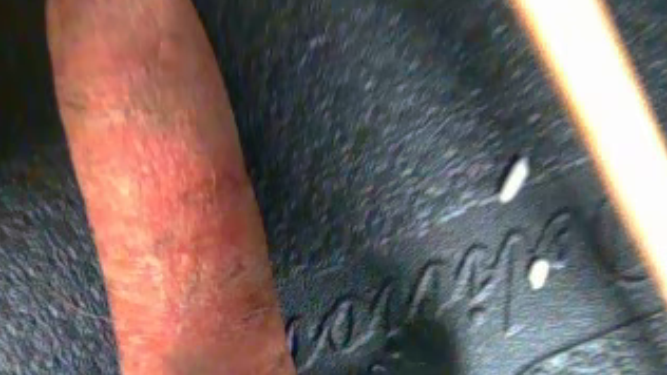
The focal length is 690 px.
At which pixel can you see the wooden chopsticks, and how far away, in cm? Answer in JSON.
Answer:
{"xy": [627, 156], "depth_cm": 7.7}

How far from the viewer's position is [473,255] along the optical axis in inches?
4.04

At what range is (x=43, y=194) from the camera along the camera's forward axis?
95 millimetres

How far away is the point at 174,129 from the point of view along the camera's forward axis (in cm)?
8.3

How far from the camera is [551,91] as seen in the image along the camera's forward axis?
0.100 m

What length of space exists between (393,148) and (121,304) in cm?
4.3

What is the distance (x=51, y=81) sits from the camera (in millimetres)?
93

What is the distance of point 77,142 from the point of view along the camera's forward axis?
0.085 meters

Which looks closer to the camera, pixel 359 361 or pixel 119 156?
pixel 119 156

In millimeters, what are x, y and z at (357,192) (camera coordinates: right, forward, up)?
(3, 99, -1)

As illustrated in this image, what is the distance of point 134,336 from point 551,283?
62 millimetres

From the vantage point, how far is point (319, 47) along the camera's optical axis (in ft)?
0.315

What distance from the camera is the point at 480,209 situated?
0.333ft

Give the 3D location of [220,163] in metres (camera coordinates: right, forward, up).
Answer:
(-0.014, 0.087, 0.003)

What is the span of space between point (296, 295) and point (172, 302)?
22 mm

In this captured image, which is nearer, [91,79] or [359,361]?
[91,79]

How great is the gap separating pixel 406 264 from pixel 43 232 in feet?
0.171

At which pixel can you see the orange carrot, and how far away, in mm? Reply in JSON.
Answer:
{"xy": [184, 262], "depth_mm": 84}
